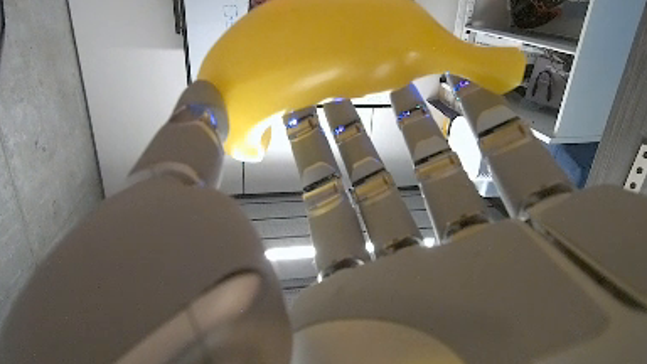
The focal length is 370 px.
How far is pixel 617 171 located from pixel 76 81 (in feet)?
8.291

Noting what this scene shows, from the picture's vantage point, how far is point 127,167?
237.1 centimetres

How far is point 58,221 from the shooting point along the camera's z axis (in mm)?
1855

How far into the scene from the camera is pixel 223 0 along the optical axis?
1.814 meters

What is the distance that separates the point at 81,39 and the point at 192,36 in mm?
692

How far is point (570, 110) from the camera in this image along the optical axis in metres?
1.449

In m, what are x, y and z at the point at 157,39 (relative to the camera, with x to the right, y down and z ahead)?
(-0.946, -0.750, 2.088)

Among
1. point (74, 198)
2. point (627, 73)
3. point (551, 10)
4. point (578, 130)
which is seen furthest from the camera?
point (74, 198)

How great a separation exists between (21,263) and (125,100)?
3.212 feet

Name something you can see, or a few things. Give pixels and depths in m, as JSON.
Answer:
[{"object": "toy banana", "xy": [334, 41], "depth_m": 0.113}]

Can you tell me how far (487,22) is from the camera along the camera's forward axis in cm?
212.7

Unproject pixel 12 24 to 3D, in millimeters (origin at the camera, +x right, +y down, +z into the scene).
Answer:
(-1292, -605, 1524)

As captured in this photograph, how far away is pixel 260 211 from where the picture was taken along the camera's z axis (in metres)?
2.408

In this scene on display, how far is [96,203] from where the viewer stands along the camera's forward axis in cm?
228.4

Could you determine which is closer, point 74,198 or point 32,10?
point 32,10

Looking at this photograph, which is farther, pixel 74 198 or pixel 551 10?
pixel 74 198

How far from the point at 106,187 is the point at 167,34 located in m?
0.994

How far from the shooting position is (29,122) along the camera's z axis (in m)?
1.631
